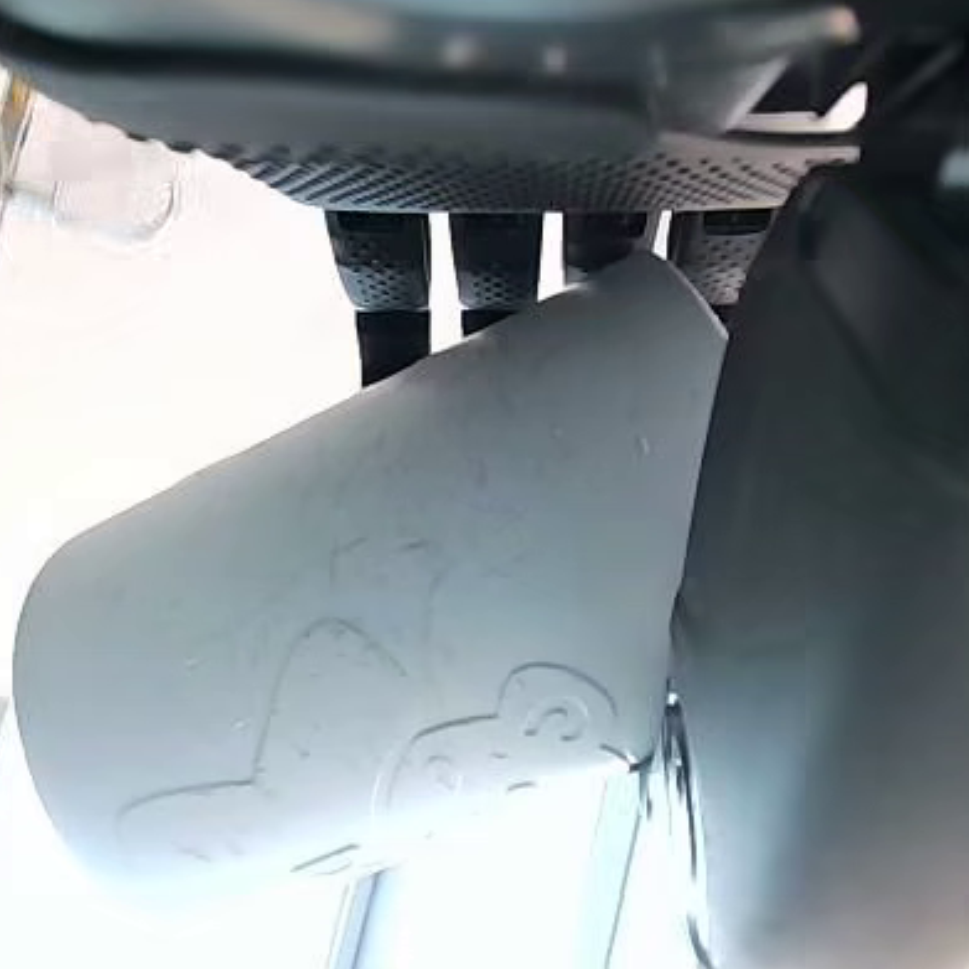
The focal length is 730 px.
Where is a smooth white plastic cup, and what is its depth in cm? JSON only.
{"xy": [392, 620], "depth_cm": 8.5}
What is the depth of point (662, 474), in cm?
8.2
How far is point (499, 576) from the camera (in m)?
0.083
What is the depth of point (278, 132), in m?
0.065
